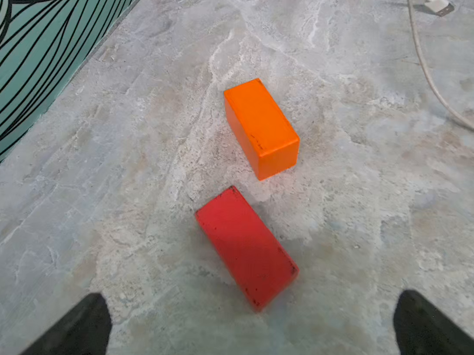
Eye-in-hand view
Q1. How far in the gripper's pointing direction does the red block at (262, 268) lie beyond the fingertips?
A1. around 4.7 centimeters

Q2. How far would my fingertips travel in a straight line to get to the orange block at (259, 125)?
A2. around 11.1 centimeters

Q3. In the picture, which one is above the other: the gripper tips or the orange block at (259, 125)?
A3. the orange block at (259, 125)

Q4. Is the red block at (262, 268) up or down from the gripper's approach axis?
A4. down

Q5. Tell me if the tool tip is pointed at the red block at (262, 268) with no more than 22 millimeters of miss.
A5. no

